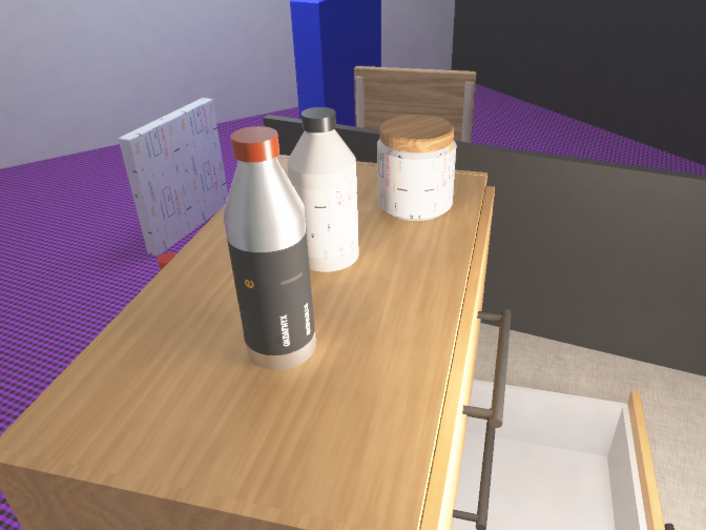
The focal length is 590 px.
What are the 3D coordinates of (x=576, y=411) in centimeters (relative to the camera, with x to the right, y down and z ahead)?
(34.1, 22.4, 89.5)

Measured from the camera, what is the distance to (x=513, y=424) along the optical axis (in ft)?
3.097

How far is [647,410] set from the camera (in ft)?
3.344

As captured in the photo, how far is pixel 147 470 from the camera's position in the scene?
1.275 feet

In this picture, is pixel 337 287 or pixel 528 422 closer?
pixel 337 287

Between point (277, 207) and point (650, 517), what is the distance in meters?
0.606

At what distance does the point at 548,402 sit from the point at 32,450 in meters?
0.718

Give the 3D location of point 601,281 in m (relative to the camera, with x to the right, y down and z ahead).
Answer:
(0.455, 0.030, 1.073)

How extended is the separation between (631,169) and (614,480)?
48.5 centimetres

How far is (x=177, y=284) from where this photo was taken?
565 millimetres

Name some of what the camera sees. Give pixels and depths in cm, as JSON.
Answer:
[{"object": "jar", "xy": [416, 166], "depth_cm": 61.2}, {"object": "bottle", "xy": [326, 190], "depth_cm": 52.8}]

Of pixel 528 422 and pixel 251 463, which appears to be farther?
pixel 528 422

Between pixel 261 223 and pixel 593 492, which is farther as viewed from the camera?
pixel 593 492

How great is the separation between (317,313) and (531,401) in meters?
0.521

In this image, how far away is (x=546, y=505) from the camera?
2.824 ft

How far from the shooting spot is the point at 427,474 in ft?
1.236

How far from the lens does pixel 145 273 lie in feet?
8.403

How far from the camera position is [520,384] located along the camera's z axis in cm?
108.4
